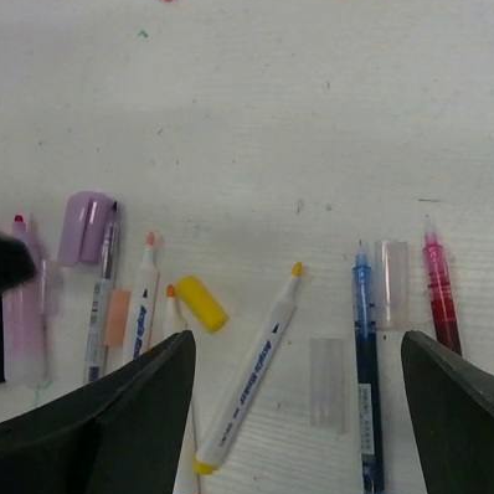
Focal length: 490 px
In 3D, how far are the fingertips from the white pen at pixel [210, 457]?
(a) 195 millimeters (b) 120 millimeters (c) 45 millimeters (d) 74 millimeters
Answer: b
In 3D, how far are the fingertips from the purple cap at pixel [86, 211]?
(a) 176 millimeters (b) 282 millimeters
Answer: a
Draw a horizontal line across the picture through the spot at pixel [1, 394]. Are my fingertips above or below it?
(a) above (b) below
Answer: a
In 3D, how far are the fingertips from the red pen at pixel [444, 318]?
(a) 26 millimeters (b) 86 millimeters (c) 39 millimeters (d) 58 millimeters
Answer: b
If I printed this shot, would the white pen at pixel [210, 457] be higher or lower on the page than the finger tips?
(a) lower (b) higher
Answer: a
